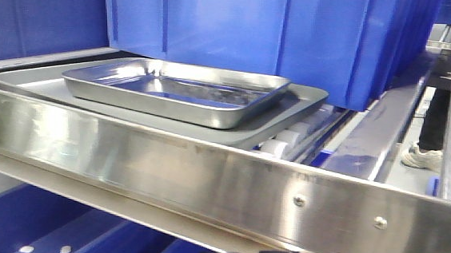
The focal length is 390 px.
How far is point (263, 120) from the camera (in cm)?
44.5
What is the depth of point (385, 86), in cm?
52.8
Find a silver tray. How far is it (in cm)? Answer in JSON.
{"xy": [206, 96], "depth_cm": 56.9}
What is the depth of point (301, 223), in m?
0.294
